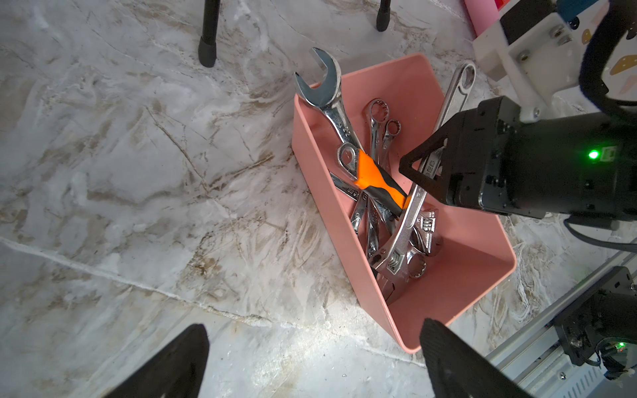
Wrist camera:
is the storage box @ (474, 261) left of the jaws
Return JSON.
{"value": false}
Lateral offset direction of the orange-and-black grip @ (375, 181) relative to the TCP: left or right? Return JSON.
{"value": "right"}
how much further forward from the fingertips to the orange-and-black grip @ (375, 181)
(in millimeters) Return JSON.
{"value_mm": 133}
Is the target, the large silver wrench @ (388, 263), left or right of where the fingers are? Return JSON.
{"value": "right"}
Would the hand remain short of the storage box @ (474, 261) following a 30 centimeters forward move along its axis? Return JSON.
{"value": false}
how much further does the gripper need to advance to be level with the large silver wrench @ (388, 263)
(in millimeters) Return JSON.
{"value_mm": 123}
